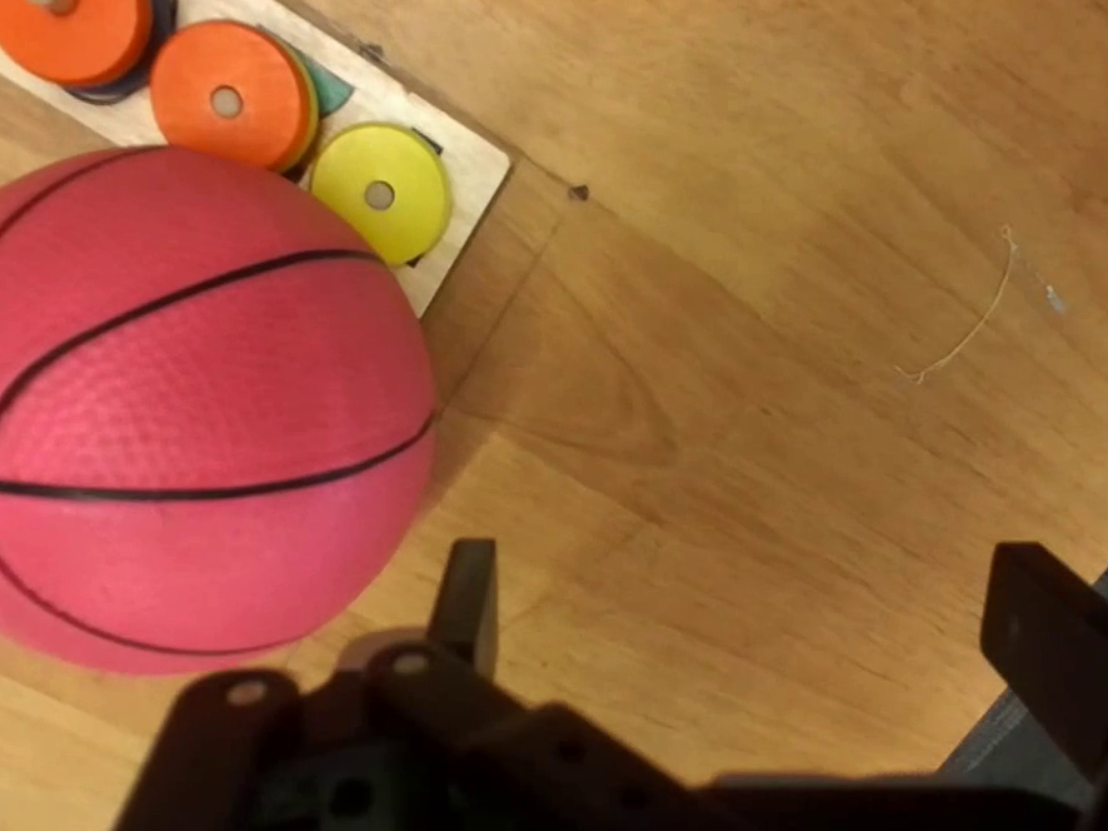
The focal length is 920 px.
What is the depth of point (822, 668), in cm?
33.5
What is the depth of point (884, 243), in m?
0.287
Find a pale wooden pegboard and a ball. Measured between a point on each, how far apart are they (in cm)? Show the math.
Pale wooden pegboard: pixel (464, 149), depth ≈ 25.5 cm
Ball: pixel (153, 393), depth ≈ 16.5 cm
Difference across the image ≈ 8.6 cm
Depth difference = 25.5 - 16.5 = 9.0 cm
Straight-line distance = √(difference across the image² + depth difference²) = √(8.6² + 9.0²) = 12.4 cm
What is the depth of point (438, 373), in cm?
28.7
